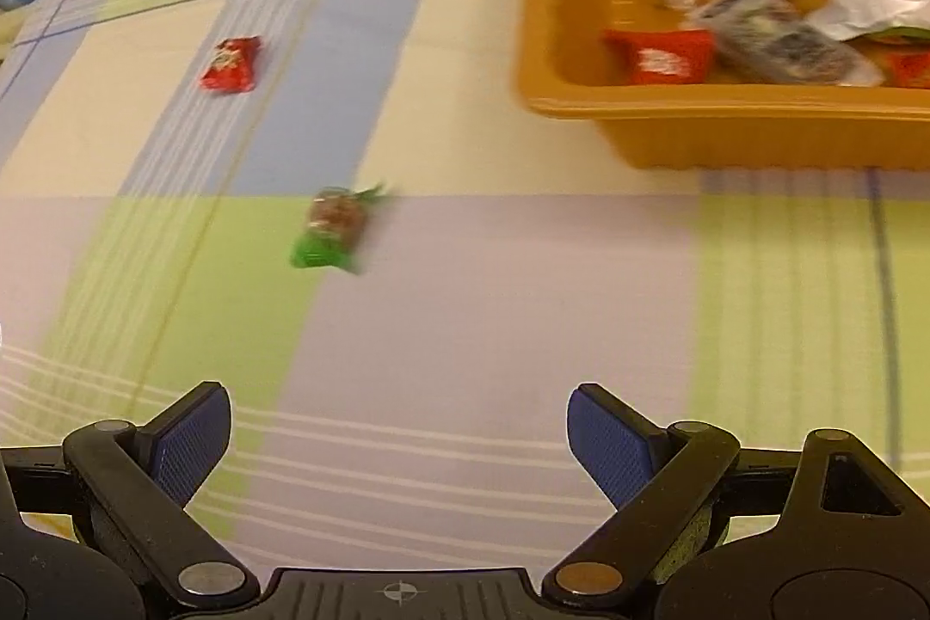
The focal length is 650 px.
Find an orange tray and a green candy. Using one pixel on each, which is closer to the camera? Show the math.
Orange tray: at (574, 101), depth ≈ 18.5 cm
Green candy: at (335, 230), depth ≈ 25.9 cm
Comparison: 18.5 < 25.9
Closer to the camera: orange tray
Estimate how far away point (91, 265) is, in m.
0.317
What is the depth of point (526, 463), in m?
0.198
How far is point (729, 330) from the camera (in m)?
0.197
